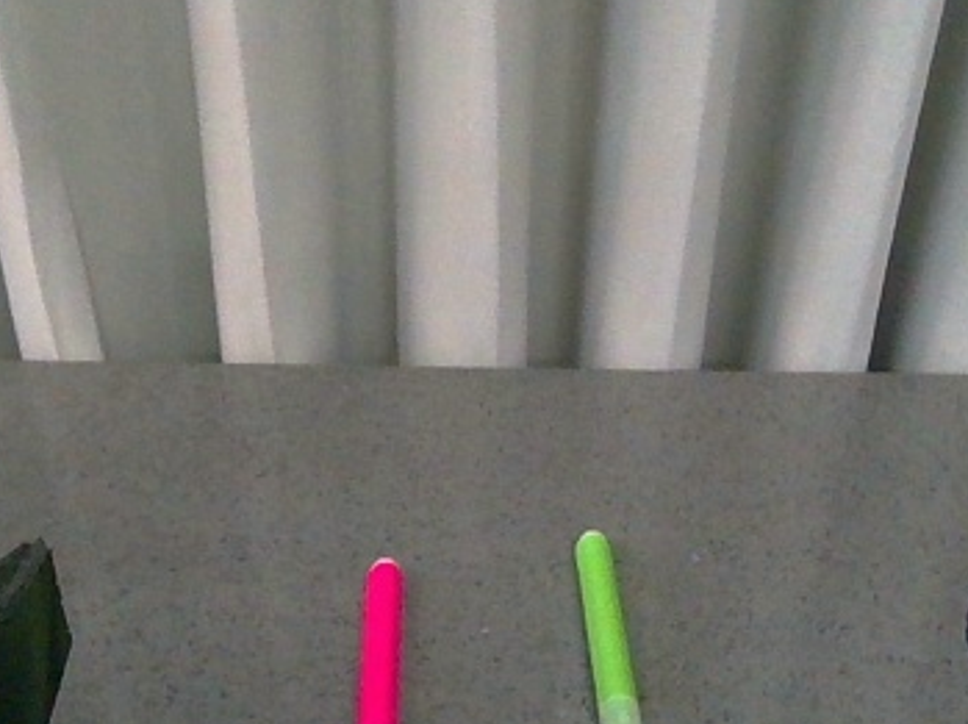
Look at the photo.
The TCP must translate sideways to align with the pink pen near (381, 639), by 2.0 cm left.
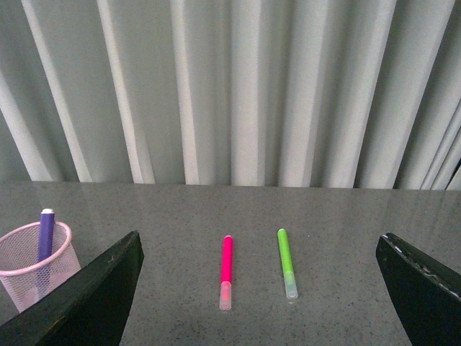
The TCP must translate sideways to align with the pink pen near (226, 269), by 1.5 cm left.
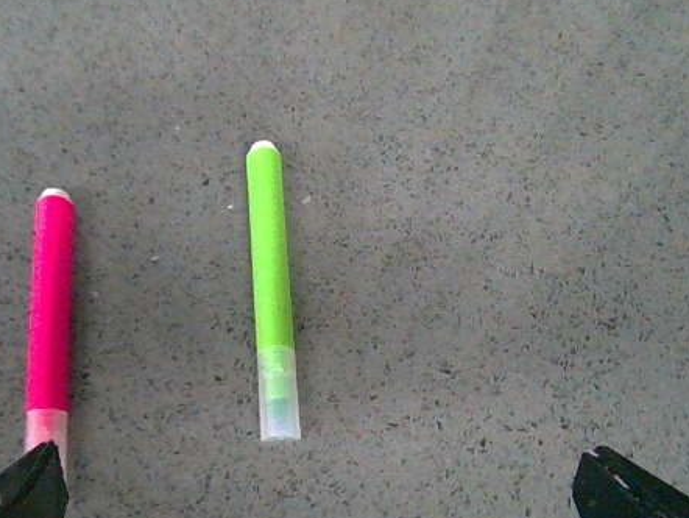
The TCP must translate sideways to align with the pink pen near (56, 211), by 9.4 cm left.
